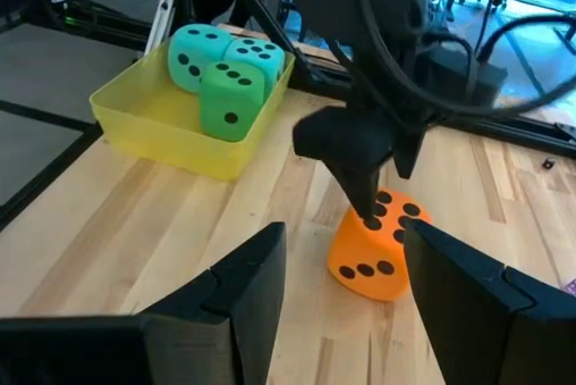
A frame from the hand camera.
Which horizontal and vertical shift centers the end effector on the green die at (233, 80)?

Left by 11.5 cm / up by 1.1 cm.

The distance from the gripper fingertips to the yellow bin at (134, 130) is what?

39.0 cm.

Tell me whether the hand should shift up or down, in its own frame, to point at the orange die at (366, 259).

Down.

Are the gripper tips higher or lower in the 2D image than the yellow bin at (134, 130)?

Lower.

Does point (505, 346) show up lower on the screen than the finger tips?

Yes.

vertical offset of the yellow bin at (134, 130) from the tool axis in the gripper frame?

Down by 3.9 cm.

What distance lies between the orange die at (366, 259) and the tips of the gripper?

23.0 cm.

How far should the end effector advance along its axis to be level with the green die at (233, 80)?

37.3 cm.

